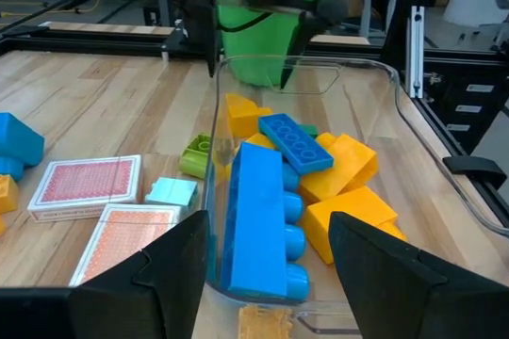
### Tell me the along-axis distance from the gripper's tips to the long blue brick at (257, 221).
Still 9.8 centimeters.

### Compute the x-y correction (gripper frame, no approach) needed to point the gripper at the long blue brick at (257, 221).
It's 0.1 centimeters to the left and 5.3 centimeters down.

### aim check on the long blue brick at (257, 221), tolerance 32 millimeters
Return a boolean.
false

